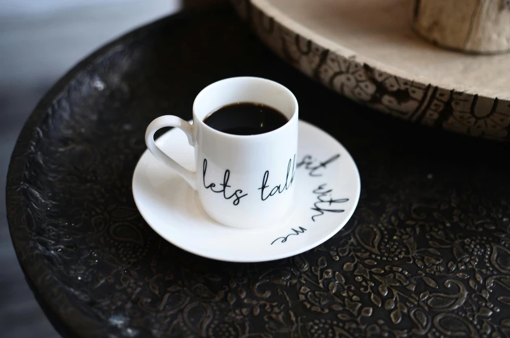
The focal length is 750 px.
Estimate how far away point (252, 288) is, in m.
0.398
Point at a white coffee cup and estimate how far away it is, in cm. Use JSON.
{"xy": [239, 159], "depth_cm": 39.2}
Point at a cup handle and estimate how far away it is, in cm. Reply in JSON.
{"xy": [164, 156], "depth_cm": 42.2}
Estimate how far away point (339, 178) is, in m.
0.444
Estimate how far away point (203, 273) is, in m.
0.404
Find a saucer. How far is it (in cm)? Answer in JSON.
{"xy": [269, 242], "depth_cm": 40.7}
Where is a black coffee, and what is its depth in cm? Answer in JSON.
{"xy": [245, 119], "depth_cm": 42.0}
